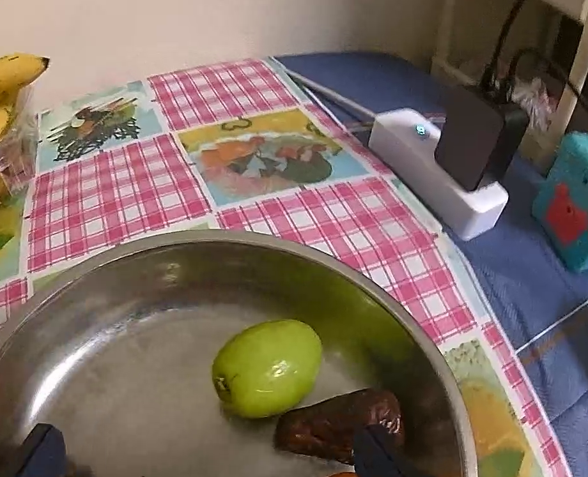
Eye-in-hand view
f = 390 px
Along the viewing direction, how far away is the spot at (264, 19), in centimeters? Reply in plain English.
The camera is separated from the spot at (264, 19) by 40.2 centimeters.
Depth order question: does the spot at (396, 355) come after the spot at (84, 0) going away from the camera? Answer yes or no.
No.
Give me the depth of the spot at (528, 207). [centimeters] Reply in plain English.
The range from the camera to the spot at (528, 207) is 30.0 centimeters.
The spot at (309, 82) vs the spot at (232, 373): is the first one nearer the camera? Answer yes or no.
No.
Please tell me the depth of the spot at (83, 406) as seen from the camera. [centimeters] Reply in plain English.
The camera depth at the spot at (83, 406) is 15.7 centimeters.
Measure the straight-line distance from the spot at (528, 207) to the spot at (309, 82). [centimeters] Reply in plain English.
The real-world distance between the spot at (528, 207) and the spot at (309, 82) is approximately 23.3 centimeters.
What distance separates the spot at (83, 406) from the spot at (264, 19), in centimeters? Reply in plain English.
The straight-line distance between the spot at (83, 406) and the spot at (264, 19) is 42.2 centimeters.
